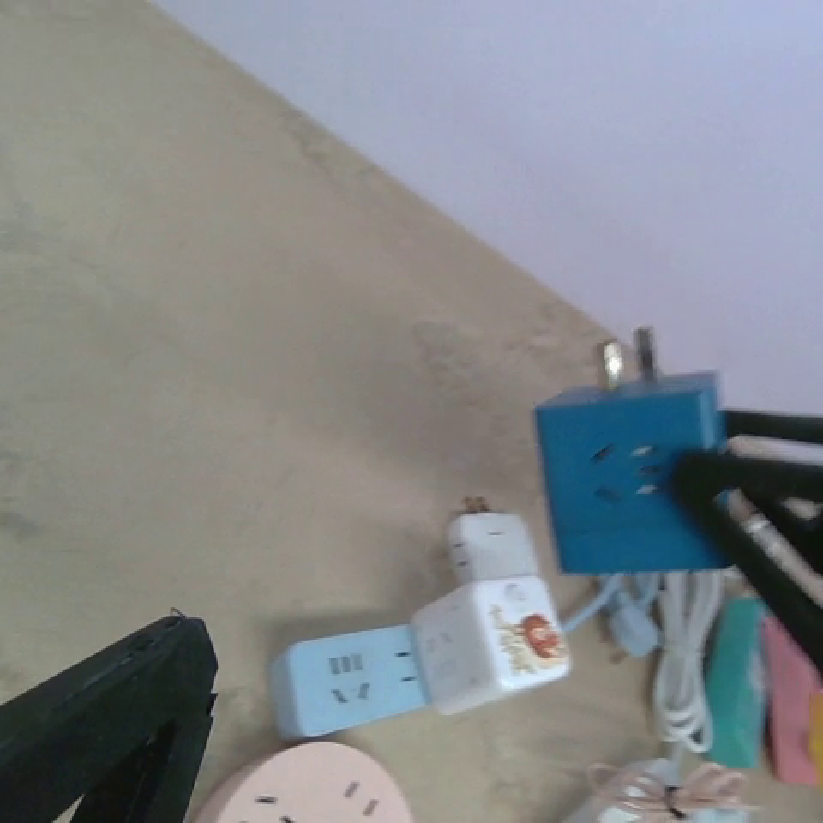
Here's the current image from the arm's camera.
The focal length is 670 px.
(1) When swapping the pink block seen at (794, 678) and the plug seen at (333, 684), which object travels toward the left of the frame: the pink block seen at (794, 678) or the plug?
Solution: the pink block
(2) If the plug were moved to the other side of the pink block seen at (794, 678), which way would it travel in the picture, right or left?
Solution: right
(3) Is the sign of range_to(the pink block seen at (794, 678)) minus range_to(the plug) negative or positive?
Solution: positive
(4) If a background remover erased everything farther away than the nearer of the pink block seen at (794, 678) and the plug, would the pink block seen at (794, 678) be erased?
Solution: yes
